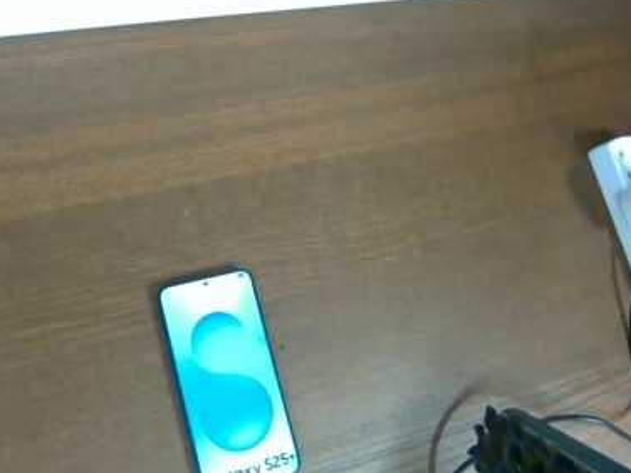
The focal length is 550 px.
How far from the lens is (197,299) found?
40.5 cm

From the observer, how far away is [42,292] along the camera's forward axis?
1.219 feet

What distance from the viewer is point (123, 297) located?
15.48 inches

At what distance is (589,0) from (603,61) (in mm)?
79

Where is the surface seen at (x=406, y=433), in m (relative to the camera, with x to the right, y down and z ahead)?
(0.073, 0.161, 0.455)

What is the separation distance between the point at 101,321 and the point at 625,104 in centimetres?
60.3

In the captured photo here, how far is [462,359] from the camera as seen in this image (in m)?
0.492

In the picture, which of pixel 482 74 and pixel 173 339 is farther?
pixel 482 74

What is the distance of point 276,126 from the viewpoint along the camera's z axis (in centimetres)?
47.8

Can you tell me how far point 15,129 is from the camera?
391mm

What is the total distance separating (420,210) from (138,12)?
0.984 feet

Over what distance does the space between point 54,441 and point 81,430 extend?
19mm

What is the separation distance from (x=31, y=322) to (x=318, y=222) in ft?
0.792

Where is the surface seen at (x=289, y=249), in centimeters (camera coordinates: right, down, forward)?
(-2.3, 1.1, 45.5)

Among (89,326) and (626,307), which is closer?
(89,326)

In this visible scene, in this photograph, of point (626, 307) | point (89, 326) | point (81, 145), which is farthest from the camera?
point (626, 307)

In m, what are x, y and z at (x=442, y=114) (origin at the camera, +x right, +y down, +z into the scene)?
(0.121, -0.118, 0.552)

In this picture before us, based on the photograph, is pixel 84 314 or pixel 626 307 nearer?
pixel 84 314

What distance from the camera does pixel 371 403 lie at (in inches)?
17.72

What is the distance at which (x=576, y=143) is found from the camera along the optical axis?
0.611 m

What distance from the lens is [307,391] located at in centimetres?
43.1

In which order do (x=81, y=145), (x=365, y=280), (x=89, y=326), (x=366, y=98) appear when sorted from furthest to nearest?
(x=366, y=98) → (x=365, y=280) → (x=81, y=145) → (x=89, y=326)

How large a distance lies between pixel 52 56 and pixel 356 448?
39.7 cm
